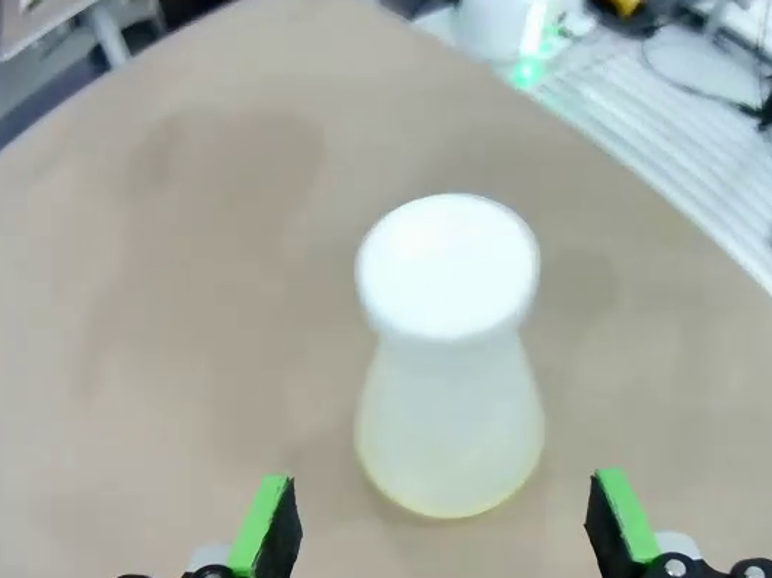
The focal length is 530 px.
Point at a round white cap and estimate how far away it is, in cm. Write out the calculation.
Position in the image: (449, 264)
Edge pixels: (356, 267), (538, 267)
Size in pixels = 538 - 356 = 182 px
True size ≈ 5.2 cm
Depth = focal length * true size / size in pixels = 530 * 5.2 / 182 = 15.1 cm
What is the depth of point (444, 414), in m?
0.183
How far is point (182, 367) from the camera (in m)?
0.323
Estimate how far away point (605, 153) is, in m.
0.403
